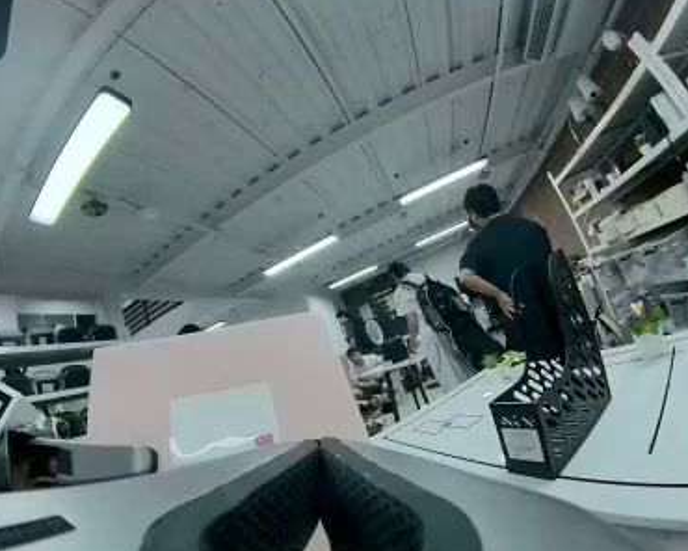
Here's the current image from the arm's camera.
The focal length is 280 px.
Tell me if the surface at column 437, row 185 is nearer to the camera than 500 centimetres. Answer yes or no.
Yes.
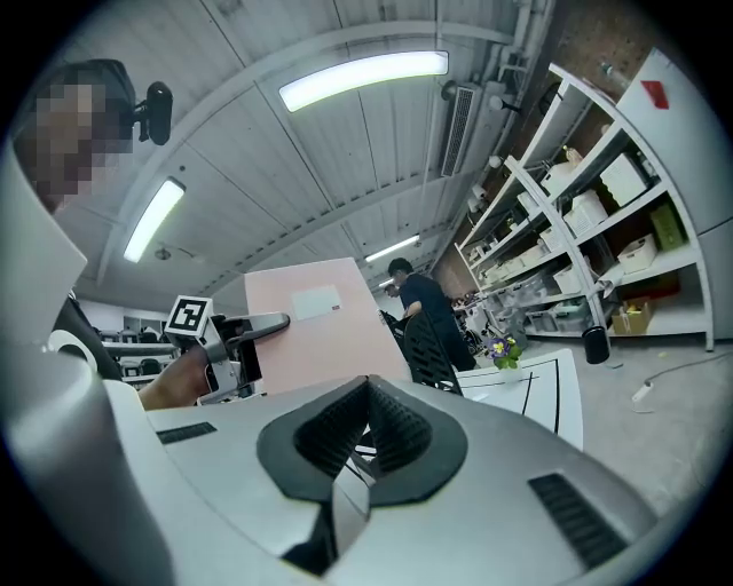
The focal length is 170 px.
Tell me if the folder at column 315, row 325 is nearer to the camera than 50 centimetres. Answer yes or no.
Yes.
